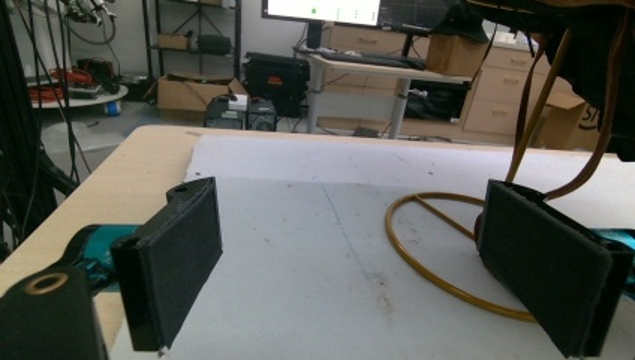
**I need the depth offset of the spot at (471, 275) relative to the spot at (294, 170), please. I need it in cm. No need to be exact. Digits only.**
-13

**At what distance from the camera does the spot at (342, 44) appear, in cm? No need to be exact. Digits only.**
252

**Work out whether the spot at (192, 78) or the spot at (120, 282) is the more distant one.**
spot at (192, 78)

